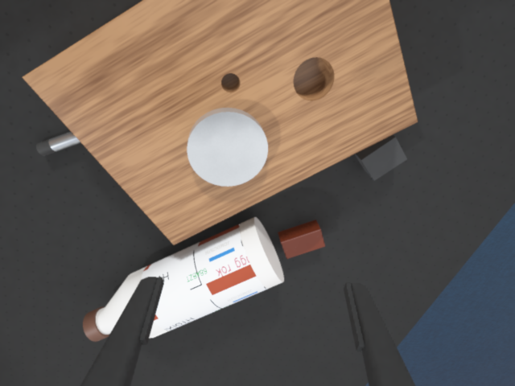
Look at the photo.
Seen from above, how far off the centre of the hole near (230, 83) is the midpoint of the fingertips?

60 mm

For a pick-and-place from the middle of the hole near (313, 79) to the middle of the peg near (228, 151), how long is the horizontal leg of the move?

73 mm

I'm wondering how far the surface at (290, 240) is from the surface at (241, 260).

68 mm

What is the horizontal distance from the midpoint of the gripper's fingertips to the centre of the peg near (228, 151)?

18 mm

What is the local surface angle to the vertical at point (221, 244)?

10 degrees

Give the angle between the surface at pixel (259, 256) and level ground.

36 degrees

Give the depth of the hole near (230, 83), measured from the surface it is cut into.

14 mm

